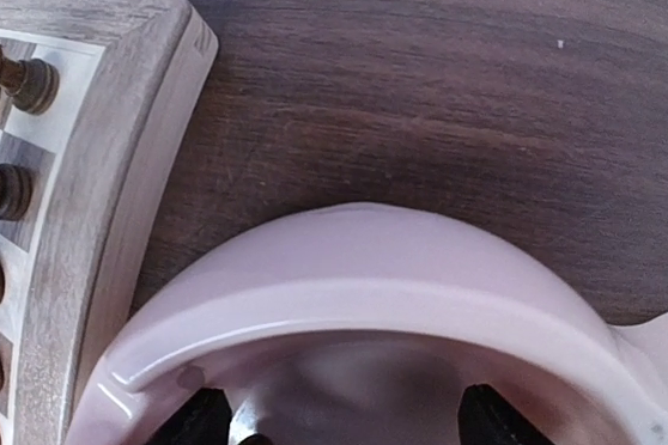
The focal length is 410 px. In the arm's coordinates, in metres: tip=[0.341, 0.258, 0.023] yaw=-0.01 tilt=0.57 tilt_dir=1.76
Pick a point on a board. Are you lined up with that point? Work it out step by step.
Board: pixel (131, 53)
Spot straight below the gripper: (349, 397)
Gap right in the picture ≈ -0.056 m
Gap up in the picture ≈ 0.094 m
Picture right, in the arm's axes = (cos(yaw), sin(yaw)) = (cos(-0.01), sin(-0.01)) = (1.000, -0.010)
Picture up, in the arm's axes = (-sin(yaw), cos(yaw)) = (0.010, 1.000)
Move = gap right · picture right + gap up · picture up = -0.056 · (1.000, -0.010) + 0.094 · (0.010, 1.000) = (-0.055, 0.095) m
New position = tip + move = (0.341, 0.258) + (-0.055, 0.095) = (0.286, 0.353) m
Distance to move = √((-0.055)² + 0.095²) = 0.110 m
Lined up (within 0.02 m)? 0.110 ≥ 0.02, so no
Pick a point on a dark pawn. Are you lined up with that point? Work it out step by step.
Dark pawn: pixel (29, 80)
Spot straight below the gripper: (349, 397)
Gap right in the picture ≈ -0.086 m
Gap up in the picture ≈ 0.087 m
Picture right, in the arm's axes = (cos(yaw), sin(yaw)) = (cos(-0.01), sin(-0.01)) = (1.000, -0.010)
Picture up, in the arm's axes = (-sin(yaw), cos(yaw)) = (0.010, 1.000)
Move = gap right · picture right + gap up · picture up = -0.086 · (1.000, -0.010) + 0.087 · (0.010, 1.000) = (-0.085, 0.088) m
New position = tip + move = (0.341, 0.258) + (-0.085, 0.088) = (0.256, 0.346) m
Distance to move = √((-0.085)² + 0.088²) = 0.122 m
Lined up (within 0.02 m)? 0.122 ≥ 0.02, so no
